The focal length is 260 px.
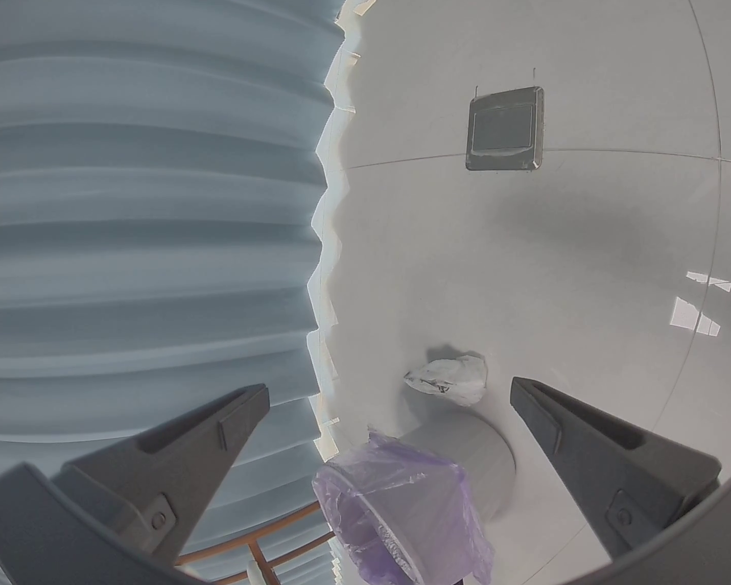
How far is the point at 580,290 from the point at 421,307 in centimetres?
27.3

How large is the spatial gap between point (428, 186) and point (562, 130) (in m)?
0.235

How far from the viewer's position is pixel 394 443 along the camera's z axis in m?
0.315

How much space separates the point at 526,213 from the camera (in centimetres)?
29.5

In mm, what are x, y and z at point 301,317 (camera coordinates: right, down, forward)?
(-187, 72, 767)

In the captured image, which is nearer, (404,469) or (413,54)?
(404,469)

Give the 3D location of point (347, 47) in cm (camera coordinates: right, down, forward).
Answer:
(-6.9, -66.8, 54.5)

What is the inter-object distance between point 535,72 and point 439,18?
0.834 feet

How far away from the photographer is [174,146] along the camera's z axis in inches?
17.10

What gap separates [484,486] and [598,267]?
32.0 cm

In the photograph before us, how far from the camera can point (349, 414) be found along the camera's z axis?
76.8 cm

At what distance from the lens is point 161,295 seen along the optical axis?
1.795ft

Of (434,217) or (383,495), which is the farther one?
(434,217)

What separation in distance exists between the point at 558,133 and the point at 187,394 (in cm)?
93.3

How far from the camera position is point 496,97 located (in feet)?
0.937

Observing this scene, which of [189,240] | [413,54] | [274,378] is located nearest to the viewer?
[413,54]

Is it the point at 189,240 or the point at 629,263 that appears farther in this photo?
the point at 189,240

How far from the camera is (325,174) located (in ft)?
2.203

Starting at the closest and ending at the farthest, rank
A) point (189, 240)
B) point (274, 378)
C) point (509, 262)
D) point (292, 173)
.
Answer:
point (509, 262)
point (189, 240)
point (292, 173)
point (274, 378)

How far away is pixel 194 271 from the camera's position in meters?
0.558

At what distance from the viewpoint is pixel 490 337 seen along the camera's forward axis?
1.209 ft

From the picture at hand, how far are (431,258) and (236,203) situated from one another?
0.466 meters

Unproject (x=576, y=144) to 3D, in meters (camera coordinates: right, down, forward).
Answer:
(0.248, -0.169, 0.220)
